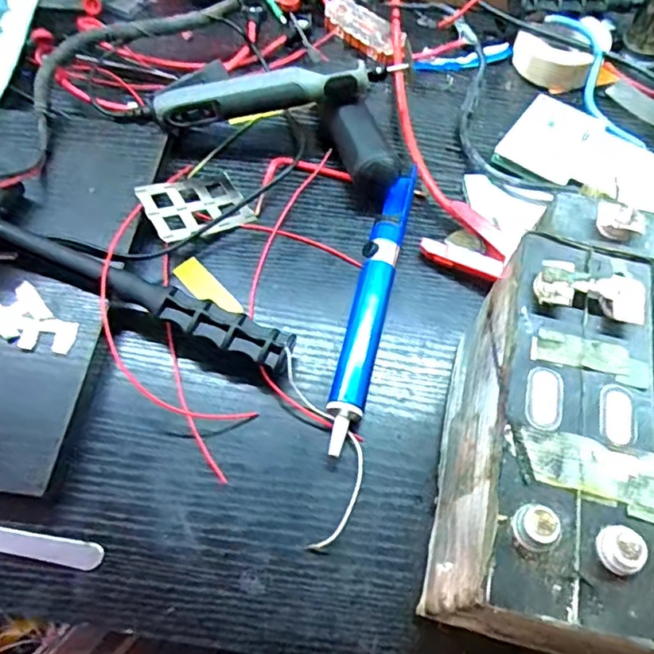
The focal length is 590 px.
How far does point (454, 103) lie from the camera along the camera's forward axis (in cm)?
43.6

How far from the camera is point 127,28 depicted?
0.403m

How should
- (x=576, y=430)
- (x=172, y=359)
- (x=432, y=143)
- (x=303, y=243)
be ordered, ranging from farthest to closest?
(x=432, y=143), (x=303, y=243), (x=172, y=359), (x=576, y=430)

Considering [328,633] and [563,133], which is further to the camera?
[563,133]

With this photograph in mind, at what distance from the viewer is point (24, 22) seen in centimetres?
41.6

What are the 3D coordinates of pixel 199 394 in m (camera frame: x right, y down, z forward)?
(-0.069, 0.036, 0.317)

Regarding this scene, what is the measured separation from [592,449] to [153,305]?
219mm

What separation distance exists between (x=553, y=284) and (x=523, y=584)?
0.111m

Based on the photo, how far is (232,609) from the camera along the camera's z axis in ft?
0.881

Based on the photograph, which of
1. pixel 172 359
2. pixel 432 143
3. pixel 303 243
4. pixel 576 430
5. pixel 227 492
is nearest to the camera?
pixel 576 430

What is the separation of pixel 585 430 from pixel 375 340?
13.5 centimetres

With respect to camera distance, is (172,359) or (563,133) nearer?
(172,359)

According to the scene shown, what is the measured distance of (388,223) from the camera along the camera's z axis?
0.351 m

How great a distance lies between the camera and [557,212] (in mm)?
259

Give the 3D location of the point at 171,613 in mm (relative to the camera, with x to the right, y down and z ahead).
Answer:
(-70, 129, 267)

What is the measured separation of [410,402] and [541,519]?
0.447ft

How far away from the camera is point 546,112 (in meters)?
0.406

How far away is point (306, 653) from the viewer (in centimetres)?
26.2

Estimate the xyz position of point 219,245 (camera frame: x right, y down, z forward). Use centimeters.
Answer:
(-6.8, -5.2, 37.4)

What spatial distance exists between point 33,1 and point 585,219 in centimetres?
40.7

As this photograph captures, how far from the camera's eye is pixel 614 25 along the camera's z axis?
0.455 m

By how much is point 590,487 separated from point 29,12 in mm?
463
